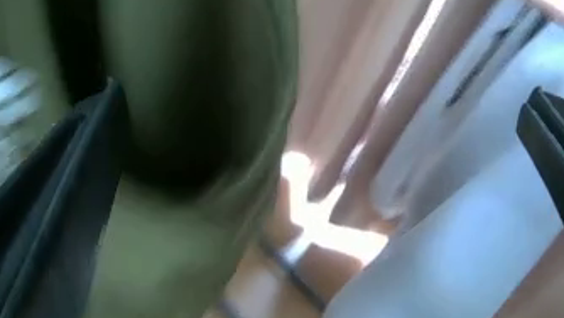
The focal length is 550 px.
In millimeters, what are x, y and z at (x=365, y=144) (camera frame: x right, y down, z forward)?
(150, -26, 987)

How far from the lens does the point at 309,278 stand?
1.118 metres

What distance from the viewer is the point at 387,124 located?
3.020ft

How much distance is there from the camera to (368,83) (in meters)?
0.903

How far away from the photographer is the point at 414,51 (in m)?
0.794

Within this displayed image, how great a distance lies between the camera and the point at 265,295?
1.082 metres

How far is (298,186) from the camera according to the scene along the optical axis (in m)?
1.219

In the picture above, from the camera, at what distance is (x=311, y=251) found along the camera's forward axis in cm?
115.1

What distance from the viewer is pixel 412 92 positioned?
0.842 meters

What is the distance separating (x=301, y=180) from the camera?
121.4 cm
